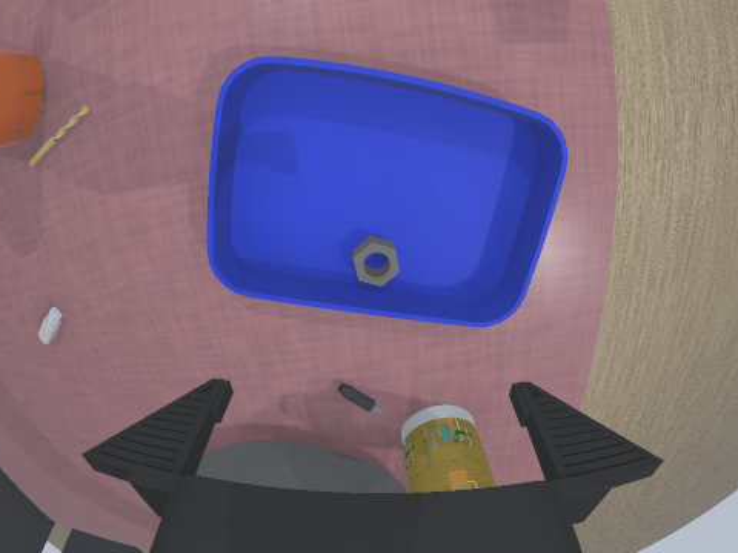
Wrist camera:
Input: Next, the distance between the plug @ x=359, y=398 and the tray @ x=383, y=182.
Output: 6.4in
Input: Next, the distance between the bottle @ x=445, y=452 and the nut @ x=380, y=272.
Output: 5.6in
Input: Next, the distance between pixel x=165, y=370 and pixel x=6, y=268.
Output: 7.9in
